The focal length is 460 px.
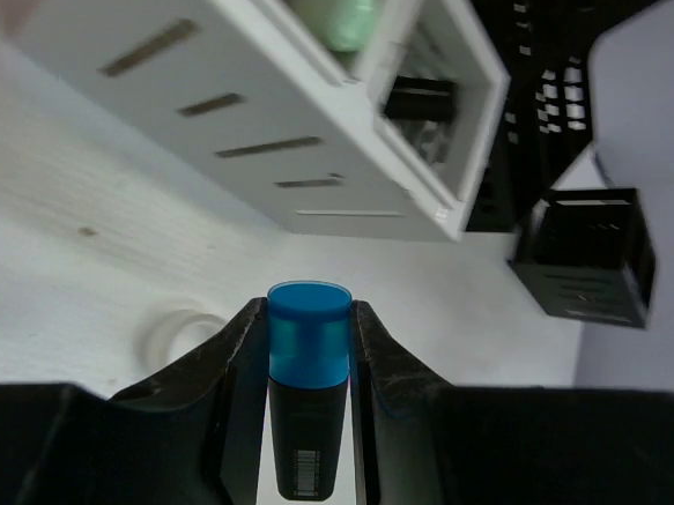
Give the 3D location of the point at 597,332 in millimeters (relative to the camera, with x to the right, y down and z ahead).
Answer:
(506, 155, 884)

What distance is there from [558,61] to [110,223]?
0.295 metres

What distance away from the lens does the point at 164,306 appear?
256mm

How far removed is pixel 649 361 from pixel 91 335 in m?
0.920

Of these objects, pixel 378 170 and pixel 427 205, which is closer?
pixel 378 170

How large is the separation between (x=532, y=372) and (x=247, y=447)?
2.190 ft

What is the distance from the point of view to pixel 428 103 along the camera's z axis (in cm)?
25.2

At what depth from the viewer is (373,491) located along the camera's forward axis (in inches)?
2.54

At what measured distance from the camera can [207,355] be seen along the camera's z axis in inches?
3.73

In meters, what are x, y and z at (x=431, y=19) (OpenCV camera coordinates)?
(0.046, -0.114, 0.222)

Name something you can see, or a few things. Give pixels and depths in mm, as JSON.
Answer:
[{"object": "marker", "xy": [309, 348], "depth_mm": 131}, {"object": "tray", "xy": [313, 128], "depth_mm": 178}]

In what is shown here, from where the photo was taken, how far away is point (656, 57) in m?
0.640

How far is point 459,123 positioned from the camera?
25.4 cm

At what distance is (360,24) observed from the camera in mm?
165

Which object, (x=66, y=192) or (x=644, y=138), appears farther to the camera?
(x=644, y=138)

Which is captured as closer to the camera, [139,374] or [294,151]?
[294,151]

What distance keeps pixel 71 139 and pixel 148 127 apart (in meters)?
0.037

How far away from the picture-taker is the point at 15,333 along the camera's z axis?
203 millimetres
